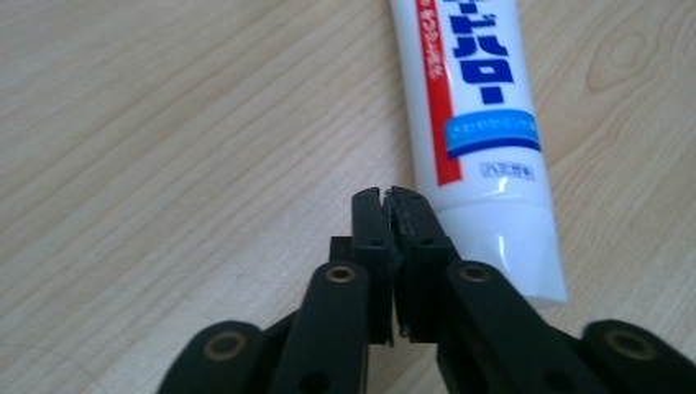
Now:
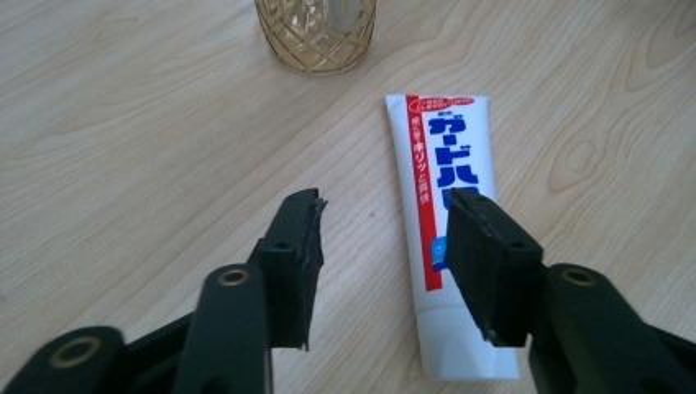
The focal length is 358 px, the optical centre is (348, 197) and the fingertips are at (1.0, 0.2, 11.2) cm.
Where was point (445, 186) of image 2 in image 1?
[462, 56]
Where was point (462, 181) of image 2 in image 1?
[486, 52]
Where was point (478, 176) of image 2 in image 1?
[507, 48]
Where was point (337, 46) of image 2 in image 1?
out of view
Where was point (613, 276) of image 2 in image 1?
[666, 192]
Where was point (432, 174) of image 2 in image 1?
[446, 43]
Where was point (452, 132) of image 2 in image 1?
[471, 1]
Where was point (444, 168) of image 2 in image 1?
[461, 37]
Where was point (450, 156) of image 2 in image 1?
[470, 25]
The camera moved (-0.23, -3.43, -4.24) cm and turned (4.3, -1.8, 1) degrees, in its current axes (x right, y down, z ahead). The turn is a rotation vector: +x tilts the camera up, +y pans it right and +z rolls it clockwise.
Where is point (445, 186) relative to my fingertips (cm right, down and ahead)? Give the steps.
Match in image 1: (462, 56)
Lens distortion: small
Without the rotation = (462, 56) rotated by (-4.3, 1.8, -1) degrees = (469, 83)
Parallax in y = 83 − 186 = -103 px
Pixels from centre = 83 − 197 = -114 px
Depth = (focal length × move down − pixels from centre × move ahead) / parallax = (358 × (-3.43) − (-114) × (-4.24)) / (-103) = (-1227.94 − 483.36) / (-103) = -1711.3 / (-103) = 16.6 cm
Right of the camera = (x − centre x) × depth / focal length = (445 − 348) × 16.6 / 358 = 4.5 cm
Down from the camera = (y − centre y) × depth / focal length = (186 − 197) × 16.6 / 358 = -0.5 cm
Offset = (right, down, depth) − fingertips = (4.5, -0.5, 16.6) − (1.0, 0.2, 11.2) = (3.5, -0.7, 5.4) cm
Between the fingers? no
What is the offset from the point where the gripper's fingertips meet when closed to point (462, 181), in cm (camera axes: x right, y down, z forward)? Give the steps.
Match in image 1: (486, 52)
Lens distortion: small
Without the rotation = (486, 52) rotated by (-4.3, 1.8, -1) degrees = (493, 78)
Parallax in y = 78 − 181 = -103 px
Pixels from centre = 78 − 197 = -119 px
Depth = (focal length × move down − pixels from centre × move ahead) / parallax = (358 × (-3.43) − (-119) × (-4.24)) / (-103) = (-1227.94 − 504.56) / (-103) = -1732.5 / (-103) = 16.8 cm
Right of the camera = (x − centre x) × depth / focal length = (462 − 348) × 16.8 / 358 = 5.3 cm
Down from the camera = (y − centre y) × depth / focal length = (181 − 197) × 16.8 / 358 = -0.8 cm
Offset = (right, down, depth) − fingertips = (5.3, -0.8, 16.8) − (1.0, 0.2, 11.2) = (4.3, -1.0, 5.6) cm
Between the fingers? no
